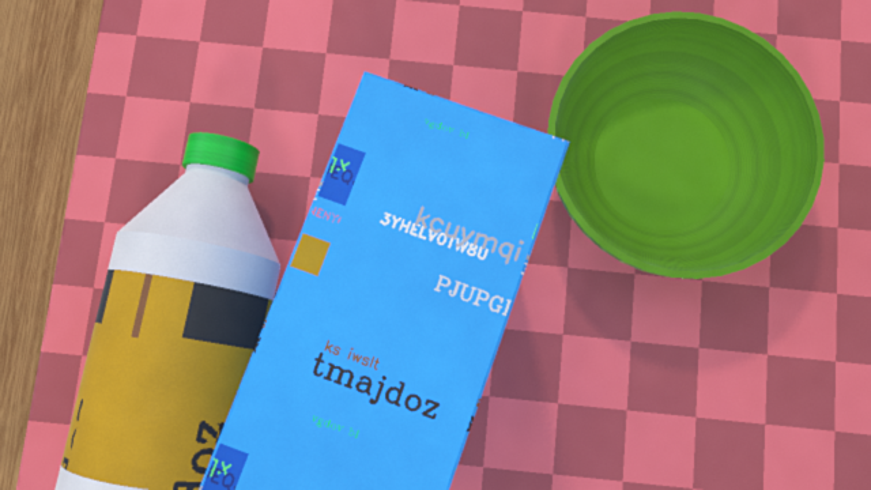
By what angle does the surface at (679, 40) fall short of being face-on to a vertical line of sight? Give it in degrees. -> 66°
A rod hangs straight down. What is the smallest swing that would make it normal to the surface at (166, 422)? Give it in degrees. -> 20°
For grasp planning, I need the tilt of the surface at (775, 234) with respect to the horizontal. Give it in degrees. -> 75°
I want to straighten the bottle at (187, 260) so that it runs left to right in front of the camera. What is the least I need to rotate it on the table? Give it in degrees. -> 80°
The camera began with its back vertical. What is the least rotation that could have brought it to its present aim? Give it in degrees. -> 81°
